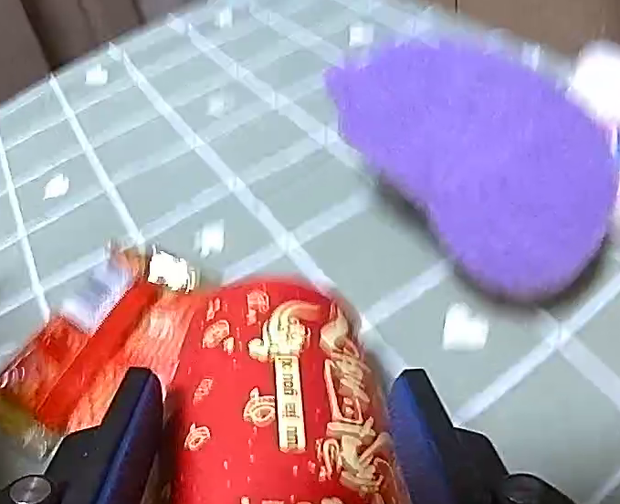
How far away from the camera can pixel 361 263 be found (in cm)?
20.7

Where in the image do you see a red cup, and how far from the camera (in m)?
[288, 441], 0.103 m

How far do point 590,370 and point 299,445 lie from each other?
0.11 m

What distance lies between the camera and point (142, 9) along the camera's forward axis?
0.69 meters

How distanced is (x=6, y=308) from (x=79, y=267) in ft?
0.12

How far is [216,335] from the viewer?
0.422 ft

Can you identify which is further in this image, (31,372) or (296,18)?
(296,18)

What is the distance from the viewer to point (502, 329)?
180 millimetres

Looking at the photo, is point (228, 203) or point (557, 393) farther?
point (228, 203)

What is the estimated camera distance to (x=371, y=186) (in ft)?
0.77

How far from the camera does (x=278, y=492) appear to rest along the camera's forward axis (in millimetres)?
94

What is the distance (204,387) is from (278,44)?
0.873 feet

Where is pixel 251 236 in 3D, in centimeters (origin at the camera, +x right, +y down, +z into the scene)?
(-2.3, -0.6, 22.4)

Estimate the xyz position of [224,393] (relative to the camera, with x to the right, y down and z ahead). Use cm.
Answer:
(-1.8, 2.9, 11.3)

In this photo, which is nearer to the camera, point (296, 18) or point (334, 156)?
point (334, 156)

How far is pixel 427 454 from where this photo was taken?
0.09 metres

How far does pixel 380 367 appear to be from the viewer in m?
0.18

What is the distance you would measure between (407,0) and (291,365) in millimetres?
305
